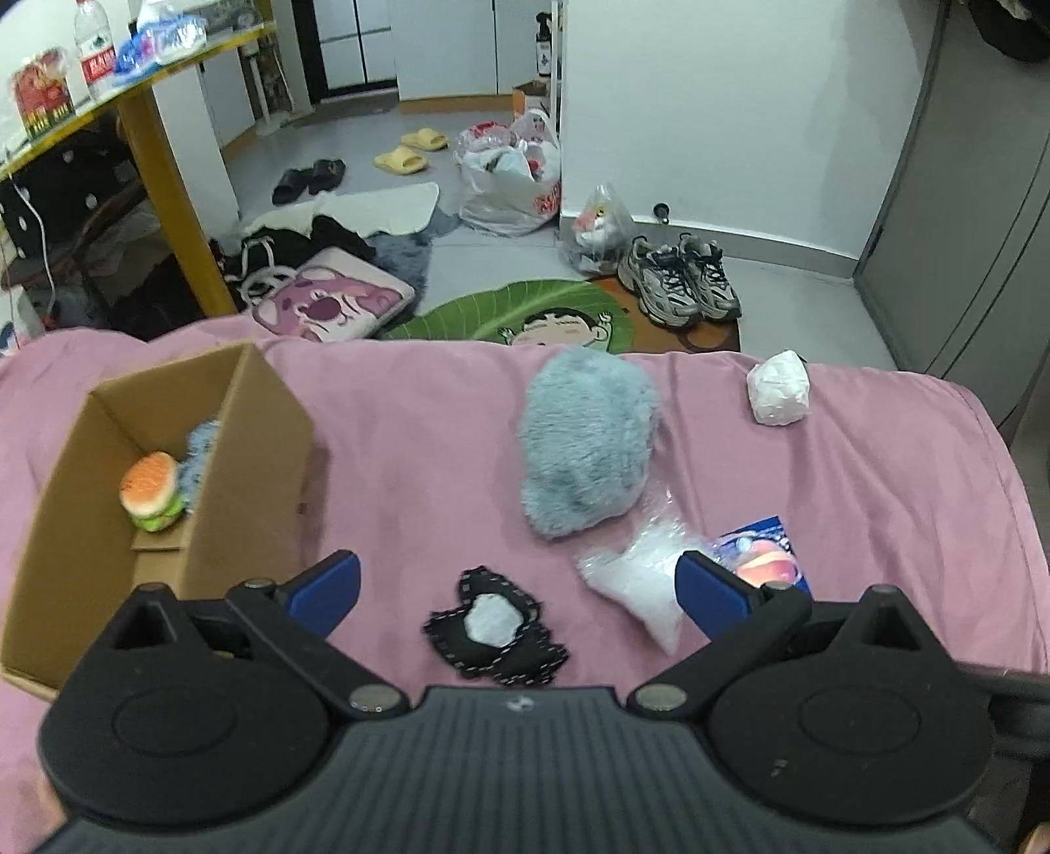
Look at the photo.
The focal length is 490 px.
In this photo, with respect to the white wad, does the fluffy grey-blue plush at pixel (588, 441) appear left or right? left
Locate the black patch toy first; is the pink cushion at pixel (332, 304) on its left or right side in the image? left
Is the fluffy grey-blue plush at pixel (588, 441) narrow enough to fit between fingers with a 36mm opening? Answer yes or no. no
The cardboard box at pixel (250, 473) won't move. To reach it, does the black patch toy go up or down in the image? up
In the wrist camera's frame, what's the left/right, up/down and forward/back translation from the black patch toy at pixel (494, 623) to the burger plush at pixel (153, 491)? left: 228mm / up: 57mm / forward: 23mm
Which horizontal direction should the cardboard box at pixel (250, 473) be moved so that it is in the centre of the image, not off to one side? right
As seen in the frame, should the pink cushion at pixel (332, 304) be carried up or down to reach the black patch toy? down
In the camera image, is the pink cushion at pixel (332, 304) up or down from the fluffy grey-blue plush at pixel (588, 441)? up
